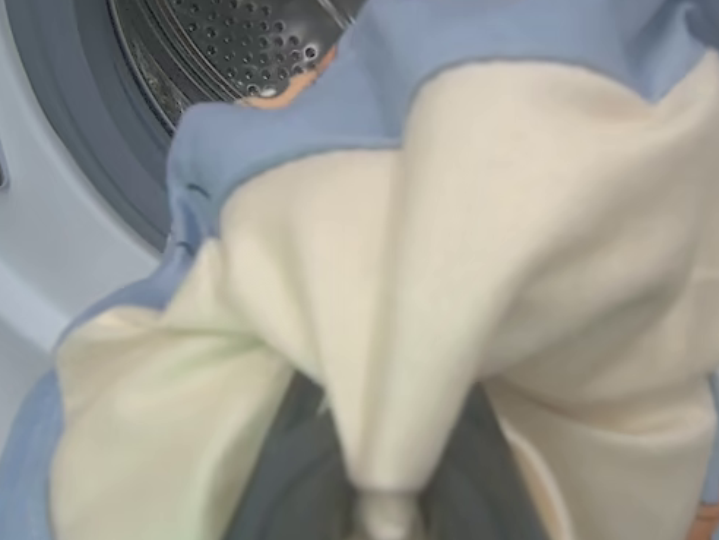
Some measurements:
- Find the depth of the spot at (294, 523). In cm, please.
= 6.7
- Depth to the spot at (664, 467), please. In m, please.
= 0.096
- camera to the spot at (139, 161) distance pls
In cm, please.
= 32.1
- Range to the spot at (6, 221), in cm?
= 33.8
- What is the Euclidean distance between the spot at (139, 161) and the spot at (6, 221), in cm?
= 7.1
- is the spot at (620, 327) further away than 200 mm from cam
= no
